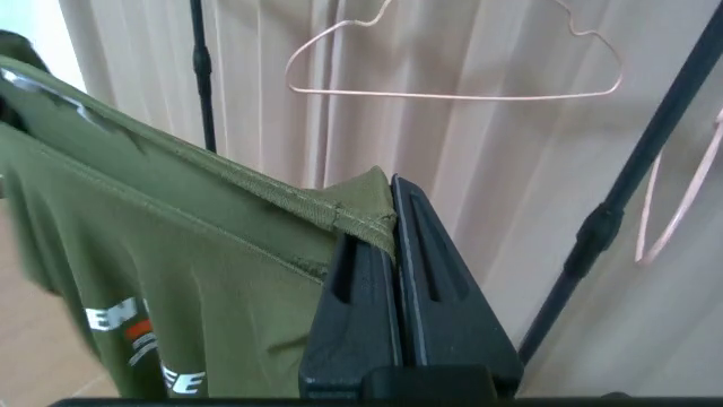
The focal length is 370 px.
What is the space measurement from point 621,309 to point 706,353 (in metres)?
0.189

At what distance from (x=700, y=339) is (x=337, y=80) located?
944 millimetres

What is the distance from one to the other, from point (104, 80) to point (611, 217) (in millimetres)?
1448

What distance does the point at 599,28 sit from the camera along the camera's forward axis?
1.823 feet

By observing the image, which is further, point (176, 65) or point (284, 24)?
point (176, 65)

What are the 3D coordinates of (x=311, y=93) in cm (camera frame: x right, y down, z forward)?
(-10.9, -24.9, 82.3)

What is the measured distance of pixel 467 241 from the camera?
86.5 centimetres

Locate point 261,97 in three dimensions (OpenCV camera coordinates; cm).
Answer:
(-24.4, -26.3, 90.5)

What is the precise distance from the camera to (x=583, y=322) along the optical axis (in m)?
0.853

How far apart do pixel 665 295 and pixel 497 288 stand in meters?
0.330

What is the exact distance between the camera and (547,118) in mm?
650

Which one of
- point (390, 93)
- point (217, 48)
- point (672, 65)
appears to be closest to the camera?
point (672, 65)

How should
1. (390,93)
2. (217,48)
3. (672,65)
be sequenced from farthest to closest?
1. (217,48)
2. (390,93)
3. (672,65)

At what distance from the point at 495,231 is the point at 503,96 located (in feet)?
0.978

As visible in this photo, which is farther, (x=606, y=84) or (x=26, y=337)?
(x=26, y=337)

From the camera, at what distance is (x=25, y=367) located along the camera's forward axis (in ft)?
3.123

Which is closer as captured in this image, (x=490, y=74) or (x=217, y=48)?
(x=490, y=74)

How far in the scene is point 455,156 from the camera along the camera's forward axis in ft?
2.563

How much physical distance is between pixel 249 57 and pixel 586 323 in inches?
40.10

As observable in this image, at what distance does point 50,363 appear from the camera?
96.6 centimetres

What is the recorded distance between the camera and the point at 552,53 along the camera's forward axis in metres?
0.599

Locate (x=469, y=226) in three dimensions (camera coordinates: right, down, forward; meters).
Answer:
(0.252, 0.052, 0.845)

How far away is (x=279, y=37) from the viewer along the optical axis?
31.32 inches
